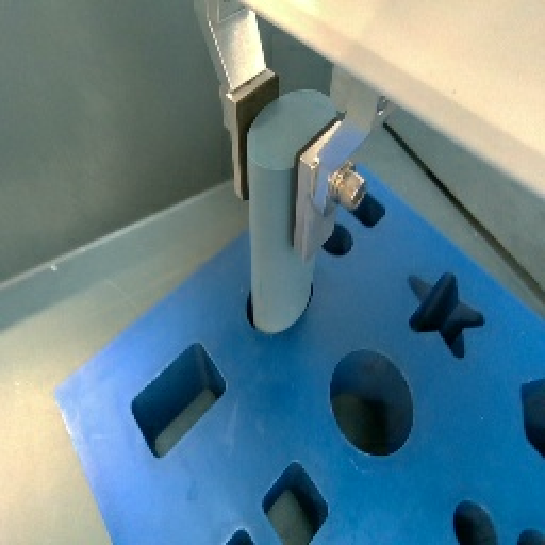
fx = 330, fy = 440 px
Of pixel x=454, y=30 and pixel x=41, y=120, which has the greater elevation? Pixel x=454, y=30.
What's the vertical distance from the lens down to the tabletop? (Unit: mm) Approx. 214 mm.
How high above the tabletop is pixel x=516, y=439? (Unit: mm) Approx. 50 mm.
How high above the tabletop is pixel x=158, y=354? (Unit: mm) Approx. 49 mm.
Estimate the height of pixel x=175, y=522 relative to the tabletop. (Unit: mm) Approx. 49 mm.
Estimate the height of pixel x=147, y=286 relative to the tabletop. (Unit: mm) Approx. 0 mm.
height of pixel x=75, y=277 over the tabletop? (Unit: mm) Approx. 0 mm.
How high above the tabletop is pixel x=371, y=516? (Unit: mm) Approx. 50 mm.
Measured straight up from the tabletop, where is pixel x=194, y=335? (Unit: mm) Approx. 49 mm.
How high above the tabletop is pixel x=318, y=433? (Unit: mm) Approx. 49 mm.
